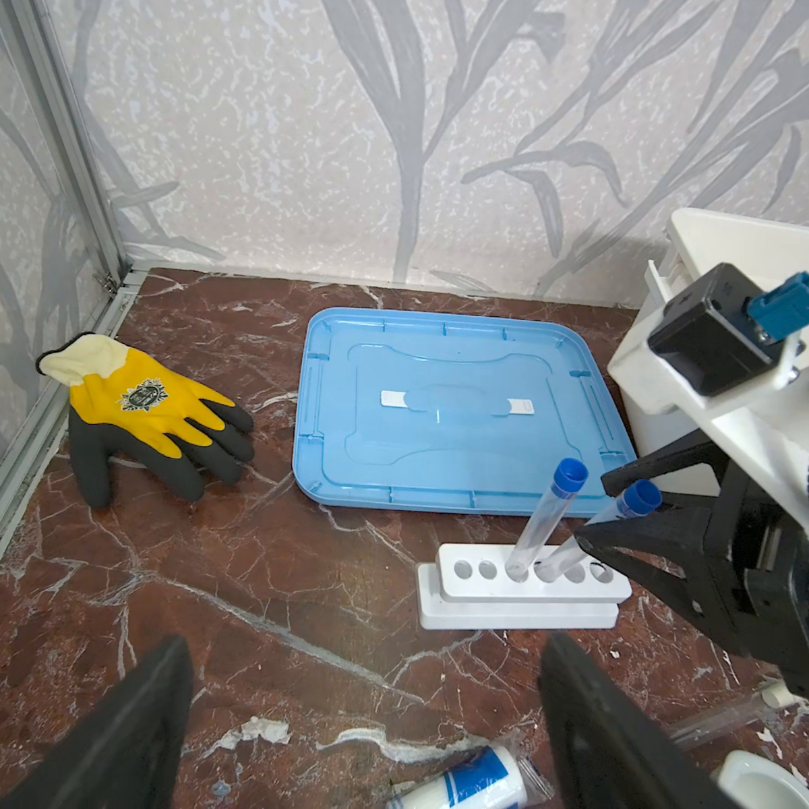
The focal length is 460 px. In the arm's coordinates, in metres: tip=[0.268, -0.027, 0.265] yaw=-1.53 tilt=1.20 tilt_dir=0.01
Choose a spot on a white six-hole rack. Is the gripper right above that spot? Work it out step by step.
White six-hole rack: at (518, 595)
Going straight down, the gripper lands at: (321, 781)
Gap right in the picture: about 0.133 m
Gap up in the picture: about 0.095 m
Picture right, in the arm's axes = (cos(yaw), sin(yaw)) = (cos(-1.53), sin(-1.53)) = (0.041, -0.999)
Picture up, in the arm's axes = (-sin(yaw), cos(yaw)) = (0.999, 0.041)
Move = gap right * picture right + gap up * picture up = 0.133 * (0.041, -0.999) + 0.095 * (0.999, 0.041) = (0.100, -0.129) m
New position = tip + move = (0.268, -0.027) + (0.100, -0.129) = (0.368, -0.156) m
Distance to move = sqrt(0.100^2 + (-0.129)^2) = 0.163 m
Lined up (within 0.02 m)? 0.163 >= 0.02, so no
